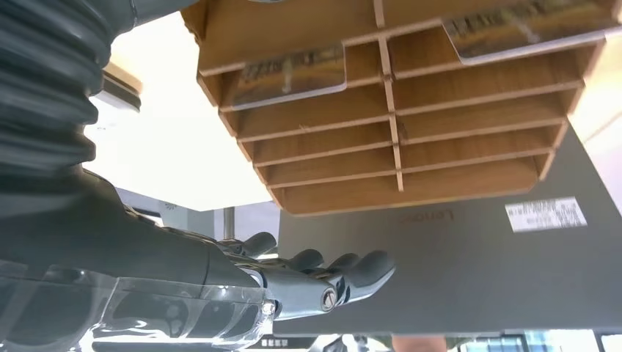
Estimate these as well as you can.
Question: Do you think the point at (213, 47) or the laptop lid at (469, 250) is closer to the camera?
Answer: I'd say the point at (213, 47).

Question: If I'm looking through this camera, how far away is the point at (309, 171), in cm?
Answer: About 26.6 cm.

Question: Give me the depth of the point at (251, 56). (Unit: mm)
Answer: 190 mm or so.

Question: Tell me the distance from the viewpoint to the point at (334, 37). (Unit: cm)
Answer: It's about 17.4 cm away.

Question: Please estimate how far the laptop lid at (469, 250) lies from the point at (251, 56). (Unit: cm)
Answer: Roughly 29.8 cm.

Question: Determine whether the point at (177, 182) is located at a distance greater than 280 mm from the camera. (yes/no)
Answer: yes

